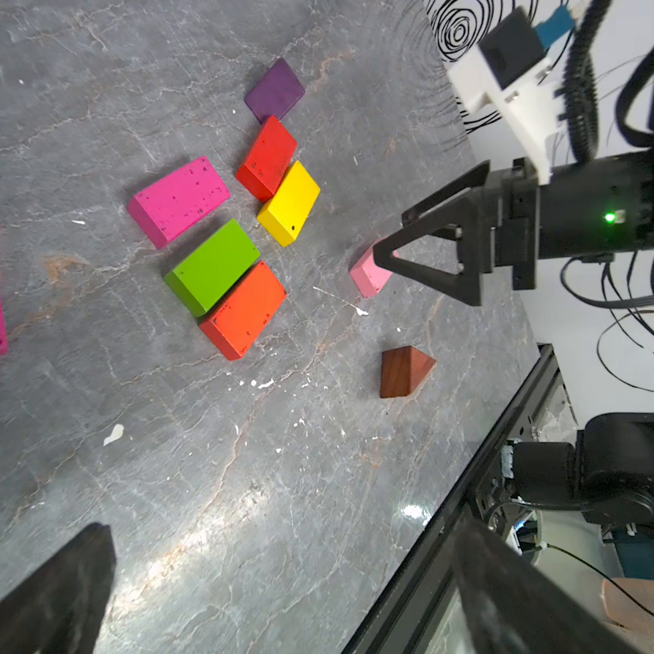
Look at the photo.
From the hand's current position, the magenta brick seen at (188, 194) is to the left.
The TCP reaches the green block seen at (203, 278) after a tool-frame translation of 0.05 meters to the left, 0.02 meters up and 0.14 meters forward.
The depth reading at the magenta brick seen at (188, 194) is 0.22 meters.
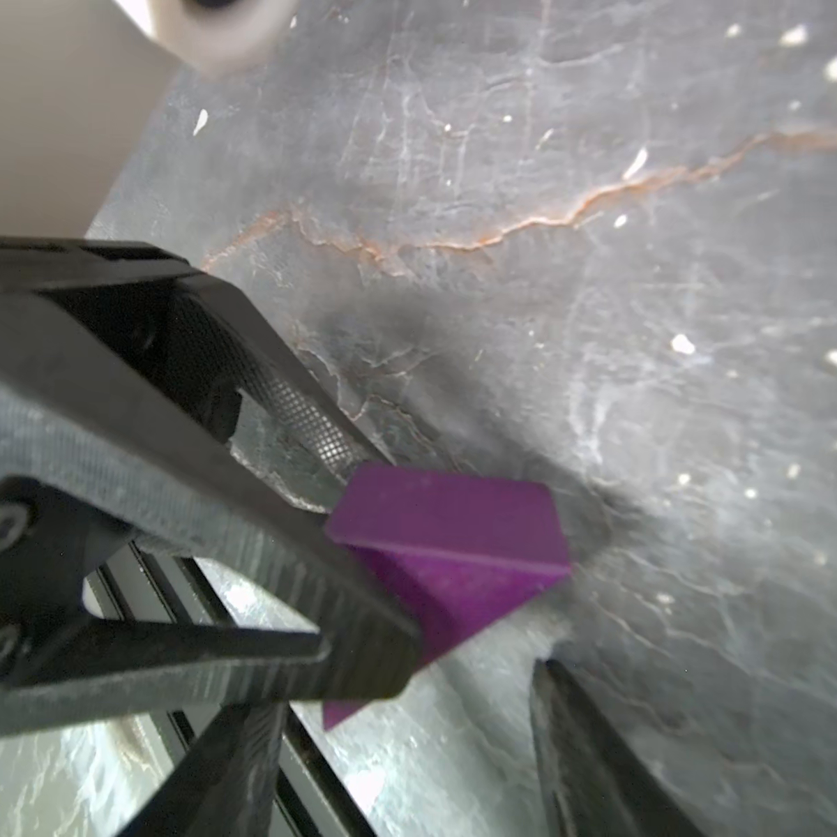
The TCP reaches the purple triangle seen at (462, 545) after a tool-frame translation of 0.01 meters to the right, 0.04 meters up and 0.00 meters back.
